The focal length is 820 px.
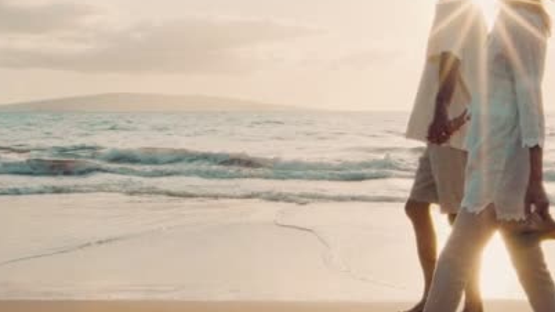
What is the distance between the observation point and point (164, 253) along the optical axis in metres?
7.31

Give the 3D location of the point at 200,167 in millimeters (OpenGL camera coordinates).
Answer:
(-1948, -299, -20956)

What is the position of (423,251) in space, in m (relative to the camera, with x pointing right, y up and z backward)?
(0.82, -0.54, -4.59)

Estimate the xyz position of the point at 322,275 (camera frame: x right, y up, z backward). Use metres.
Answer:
(0.34, -0.91, -6.27)

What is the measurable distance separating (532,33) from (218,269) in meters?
3.99

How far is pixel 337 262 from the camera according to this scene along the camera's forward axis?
22.4ft

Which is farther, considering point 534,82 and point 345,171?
point 345,171

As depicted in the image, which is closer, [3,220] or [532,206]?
[532,206]

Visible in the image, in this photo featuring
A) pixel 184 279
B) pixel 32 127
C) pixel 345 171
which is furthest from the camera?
pixel 32 127

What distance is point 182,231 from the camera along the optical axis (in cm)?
884

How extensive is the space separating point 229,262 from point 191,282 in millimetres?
871

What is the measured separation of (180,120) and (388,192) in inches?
1779

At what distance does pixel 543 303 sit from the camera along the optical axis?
329 cm

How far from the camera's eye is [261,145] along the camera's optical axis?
31.6 metres

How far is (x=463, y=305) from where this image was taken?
4771 millimetres

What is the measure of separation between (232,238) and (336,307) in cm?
335

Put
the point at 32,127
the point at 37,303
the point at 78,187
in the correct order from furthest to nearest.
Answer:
the point at 32,127 → the point at 78,187 → the point at 37,303

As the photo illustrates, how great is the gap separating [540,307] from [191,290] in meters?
2.96

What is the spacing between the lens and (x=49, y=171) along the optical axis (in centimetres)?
2090

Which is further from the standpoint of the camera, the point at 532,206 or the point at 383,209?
the point at 383,209

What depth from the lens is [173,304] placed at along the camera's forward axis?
16.6ft

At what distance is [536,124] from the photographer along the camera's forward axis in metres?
3.00

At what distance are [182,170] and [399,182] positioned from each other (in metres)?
5.65
